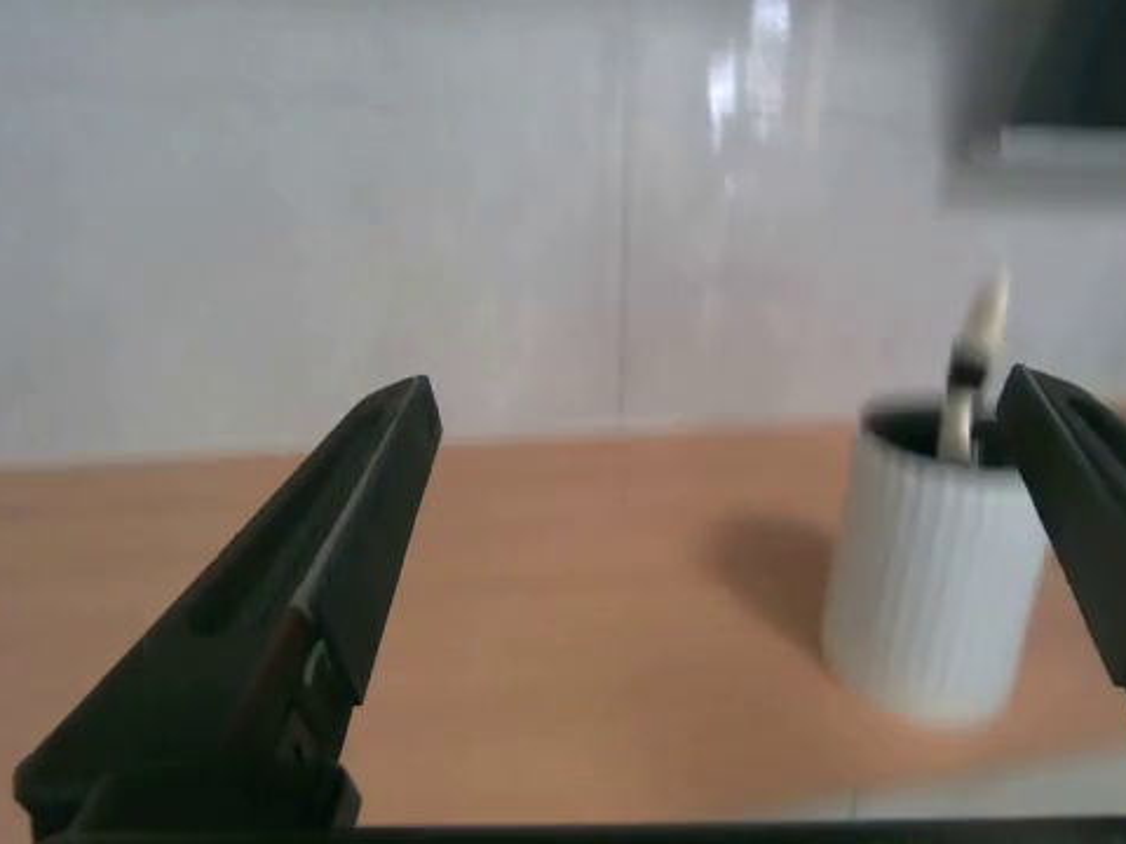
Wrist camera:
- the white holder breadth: 12.7 centimeters
